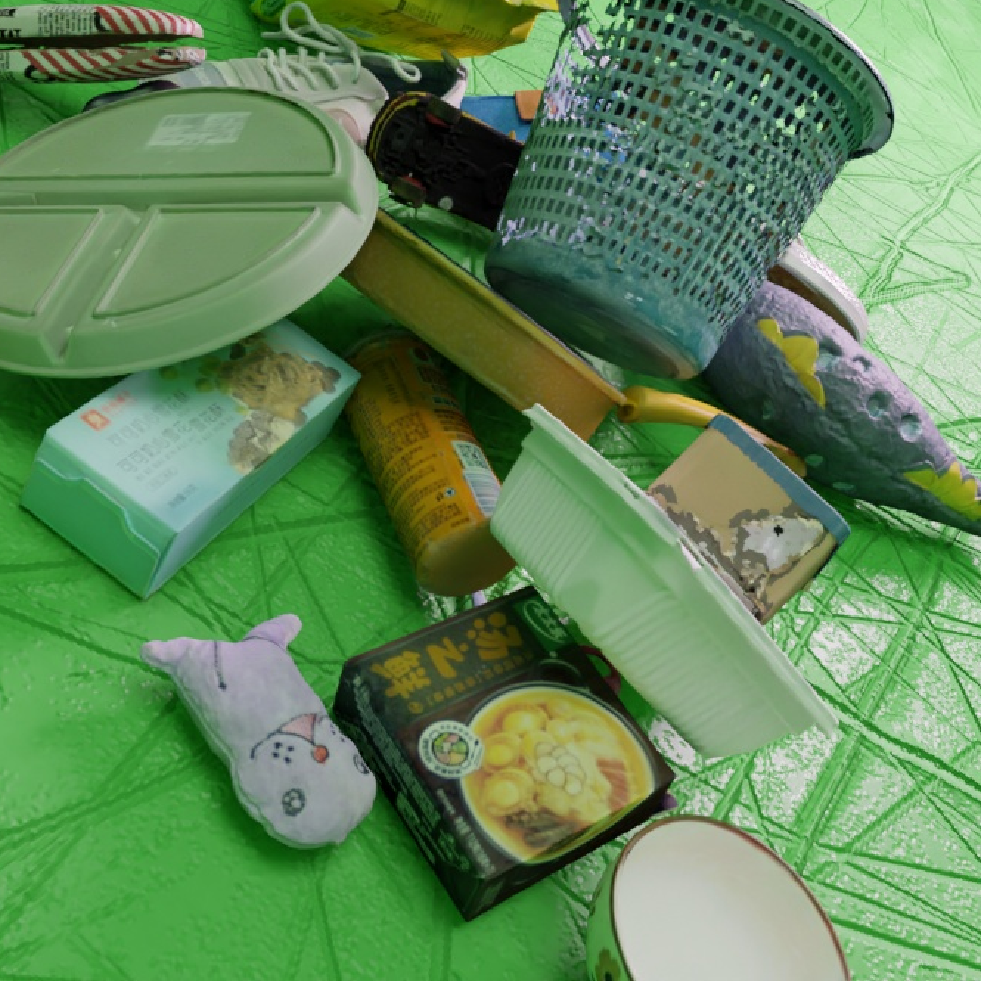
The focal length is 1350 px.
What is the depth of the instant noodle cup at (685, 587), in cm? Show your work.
Edges: (525, 411), (835, 733)
Physical size ≈ 20.5 cm
Apparent size = √((835 - 525)² + (733 - 411)²) = 447 px
Distance from the camera = focal length × physical size / apparent size = 1350 × 20.5 / 447 = 61.9 cm
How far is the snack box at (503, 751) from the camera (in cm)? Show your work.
Edges: (429, 625), (580, 858)
Physical size ≈ 12.3 cm
Apparent size = √((580 - 429)² + (858 - 625)²) = 278 px
Distance from the camera = focal length × physical size / apparent size = 1350 × 12.3 / 278 = 59.7 cm
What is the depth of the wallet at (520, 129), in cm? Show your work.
Edges: (461, 106), (621, 153)
Physical size ≈ 12.2 cm
Apparent size = √((621 - 461)² + (153 - 106)²) = 167 px
Distance from the camera = focal length × physical size / apparent size = 1350 × 12.2 / 167 = 98.6 cm
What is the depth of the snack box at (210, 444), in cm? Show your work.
Edges: (66, 541), (303, 330)
Physical size ≈ 15.3 cm
Apparent size = √((303 - 66)² + (541 - 330)²) = 317 px
Distance from the camera = focal length × physical size / apparent size = 1350 × 15.3 / 317 = 65.2 cm
